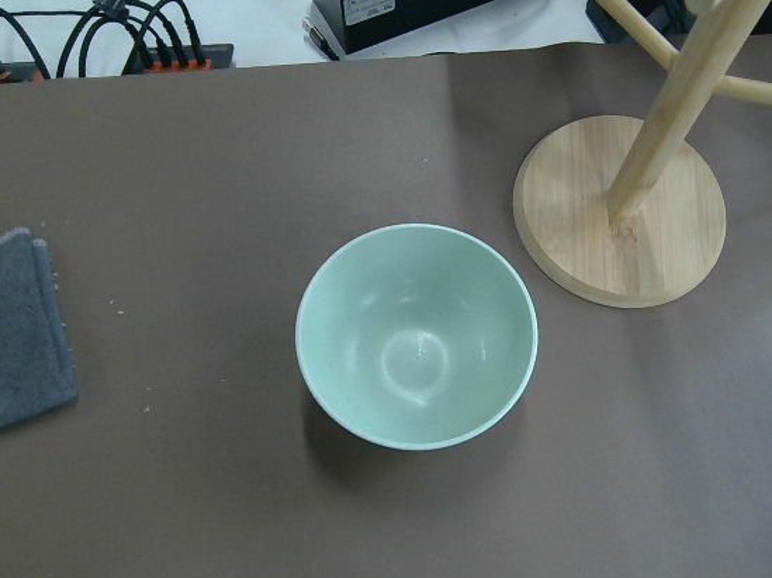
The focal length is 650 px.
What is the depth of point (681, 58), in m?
0.321
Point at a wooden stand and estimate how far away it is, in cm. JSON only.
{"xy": [616, 203], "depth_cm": 43.5}
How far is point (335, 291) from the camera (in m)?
0.378
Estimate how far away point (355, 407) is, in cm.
36.7
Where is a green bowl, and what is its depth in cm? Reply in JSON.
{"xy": [416, 334], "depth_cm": 40.5}
